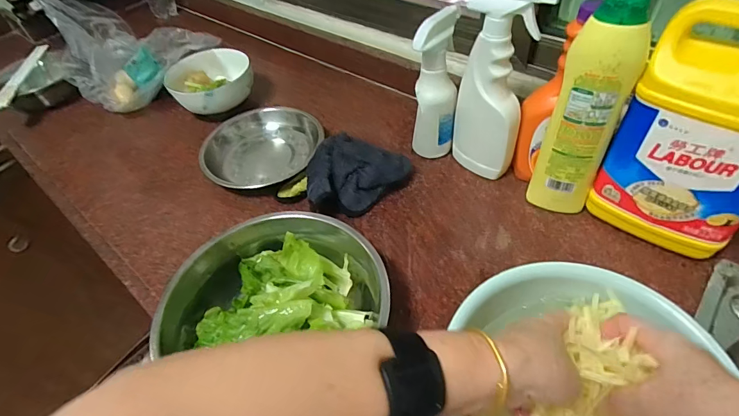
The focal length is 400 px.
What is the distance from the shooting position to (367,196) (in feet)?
1.823

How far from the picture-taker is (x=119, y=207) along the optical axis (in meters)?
0.621

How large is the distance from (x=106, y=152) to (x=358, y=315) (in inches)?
24.88

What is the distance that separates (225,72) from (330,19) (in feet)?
0.754

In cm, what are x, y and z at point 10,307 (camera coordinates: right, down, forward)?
(-92.9, 25.7, 104.7)

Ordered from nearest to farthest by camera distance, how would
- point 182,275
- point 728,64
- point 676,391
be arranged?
point 676,391 < point 728,64 < point 182,275

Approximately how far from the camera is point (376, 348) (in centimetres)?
21.4

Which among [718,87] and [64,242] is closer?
[718,87]

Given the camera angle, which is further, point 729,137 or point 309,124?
point 309,124

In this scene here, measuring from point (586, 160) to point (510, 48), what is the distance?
152 mm

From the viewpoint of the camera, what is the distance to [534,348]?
25.4cm

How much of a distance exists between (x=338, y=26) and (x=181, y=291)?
576 millimetres

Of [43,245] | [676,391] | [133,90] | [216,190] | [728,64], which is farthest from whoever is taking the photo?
[43,245]

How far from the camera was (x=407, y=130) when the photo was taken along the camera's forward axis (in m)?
0.663

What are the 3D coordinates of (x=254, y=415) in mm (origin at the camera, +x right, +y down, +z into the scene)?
(-48, 86, 168)

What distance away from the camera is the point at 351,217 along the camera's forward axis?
549 mm

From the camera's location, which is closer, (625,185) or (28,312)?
(625,185)

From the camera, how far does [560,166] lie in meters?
0.471

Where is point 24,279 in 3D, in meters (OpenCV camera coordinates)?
(-0.879, 0.182, 1.029)

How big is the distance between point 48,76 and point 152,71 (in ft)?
0.811

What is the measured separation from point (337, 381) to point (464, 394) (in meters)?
0.086

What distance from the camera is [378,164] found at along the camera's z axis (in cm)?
54.7

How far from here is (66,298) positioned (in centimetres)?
121.3
